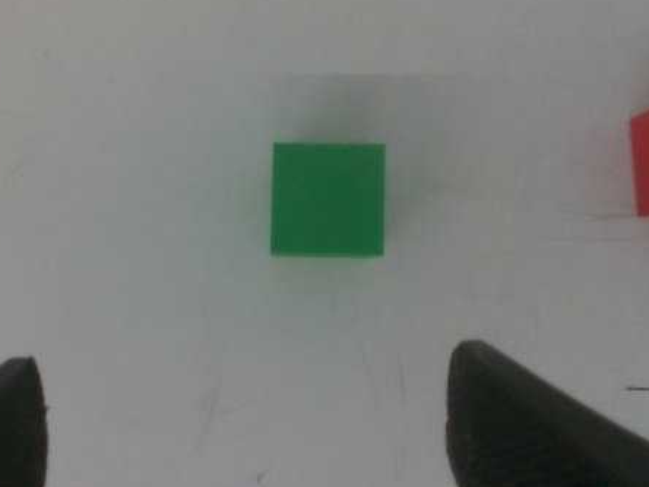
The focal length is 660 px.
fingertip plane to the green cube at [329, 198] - 0.17 metres
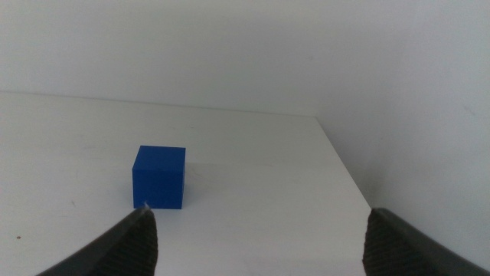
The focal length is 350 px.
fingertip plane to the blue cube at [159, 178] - 0.23 metres
